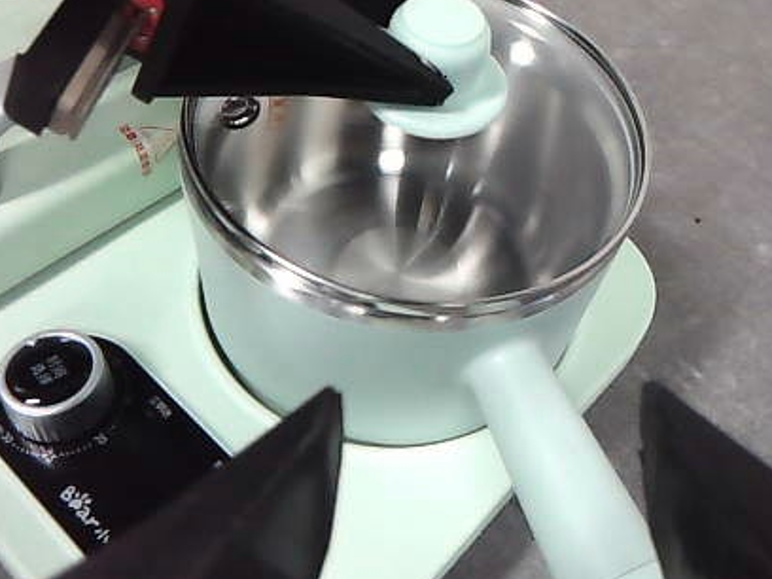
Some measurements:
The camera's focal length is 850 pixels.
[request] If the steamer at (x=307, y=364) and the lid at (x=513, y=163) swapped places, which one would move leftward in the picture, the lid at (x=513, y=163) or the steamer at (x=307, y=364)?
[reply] the lid
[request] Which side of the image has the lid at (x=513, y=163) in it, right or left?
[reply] right
